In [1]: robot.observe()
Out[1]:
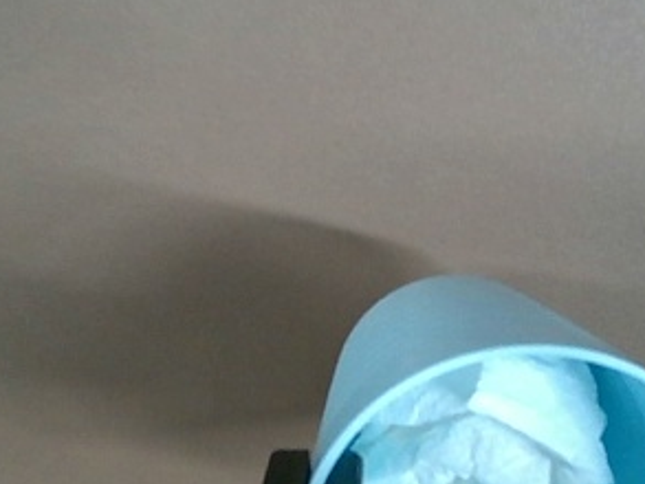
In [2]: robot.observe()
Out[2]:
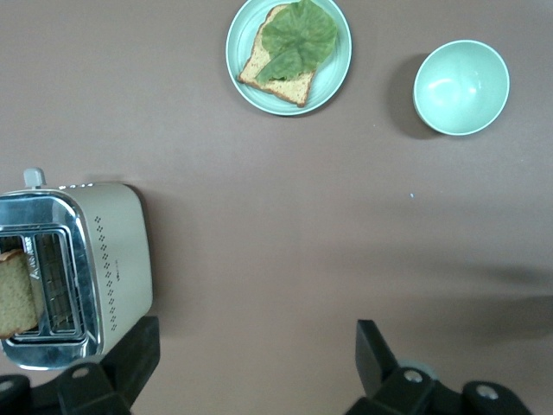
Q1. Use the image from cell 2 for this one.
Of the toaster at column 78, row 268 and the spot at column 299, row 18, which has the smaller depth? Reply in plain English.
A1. The closer one is the toaster at column 78, row 268.

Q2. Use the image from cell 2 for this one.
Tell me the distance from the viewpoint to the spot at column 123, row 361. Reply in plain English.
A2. The camera is 11.8 cm from the spot at column 123, row 361.

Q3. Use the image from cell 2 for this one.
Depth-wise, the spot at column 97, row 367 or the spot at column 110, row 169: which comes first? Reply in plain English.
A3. The spot at column 97, row 367 is nearer the lens.

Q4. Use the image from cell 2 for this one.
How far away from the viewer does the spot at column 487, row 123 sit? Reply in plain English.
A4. The camera is 49.7 cm from the spot at column 487, row 123.

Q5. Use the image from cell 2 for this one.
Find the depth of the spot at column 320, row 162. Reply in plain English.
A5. Estimated at 57.1 cm.

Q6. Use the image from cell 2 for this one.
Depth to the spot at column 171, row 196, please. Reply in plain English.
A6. The spot at column 171, row 196 sits about 59.9 cm away.

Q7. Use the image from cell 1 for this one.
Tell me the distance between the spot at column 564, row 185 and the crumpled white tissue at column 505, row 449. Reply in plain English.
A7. Around 8.8 cm.

